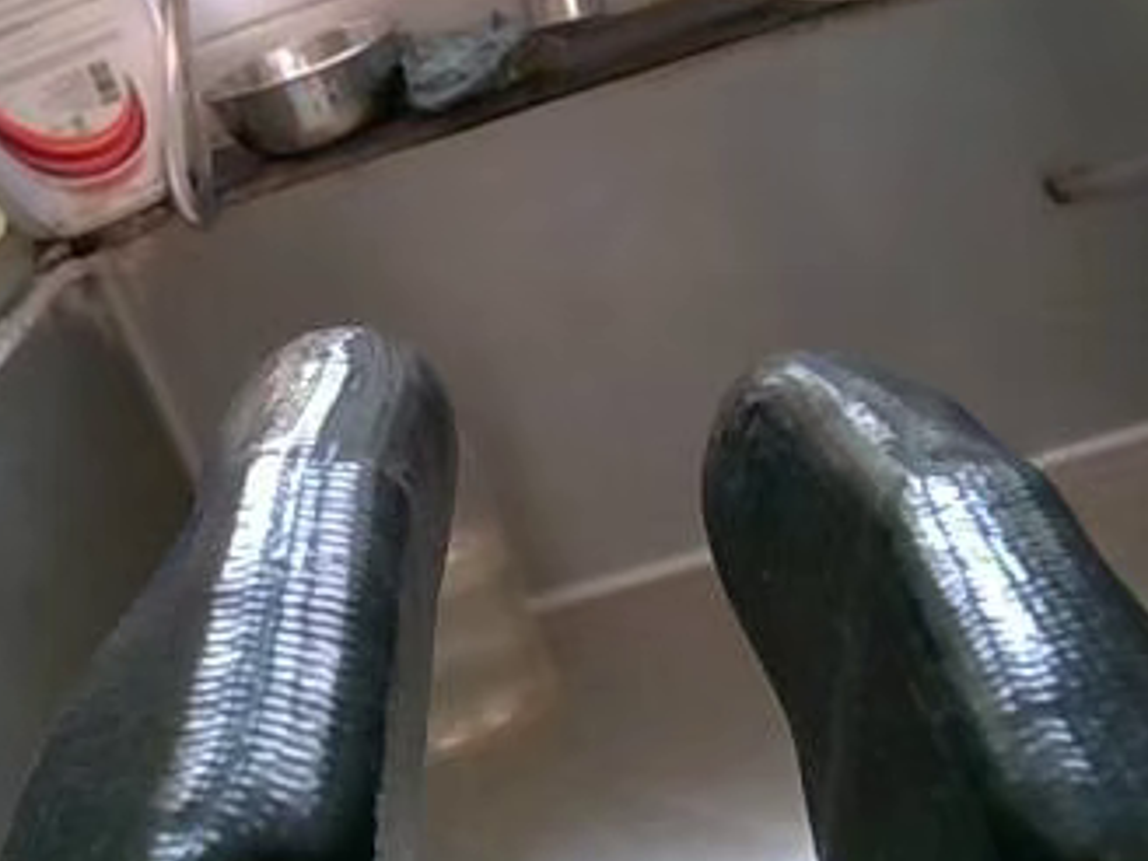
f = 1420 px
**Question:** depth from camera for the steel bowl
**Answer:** about 541 mm

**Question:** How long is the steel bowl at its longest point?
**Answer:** about 70 mm

